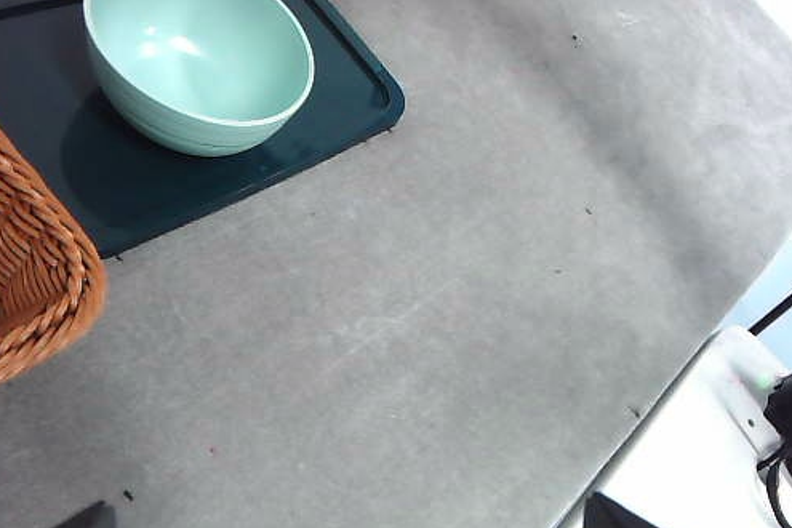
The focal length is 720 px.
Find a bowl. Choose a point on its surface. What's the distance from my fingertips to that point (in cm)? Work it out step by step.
Where the fingertips would meet: pixel (358, 517), depth ≈ 12.3 cm
Bowl: pixel (200, 52), depth ≈ 44.0 cm
Ahead = object depth - fingertip depth = 44.0 - 12.3 = 31.7 cm
Right of the fingertips ≈ -9.3 cm
Down from the fingertips ≈ -20.5 cm
Distance = √(ahead² + right² + down²) = √(31.7² + (-9.3)² + (-20.5)²) = 38.9 cm
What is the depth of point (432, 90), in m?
0.53
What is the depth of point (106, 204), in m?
0.38
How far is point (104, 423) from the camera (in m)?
0.33
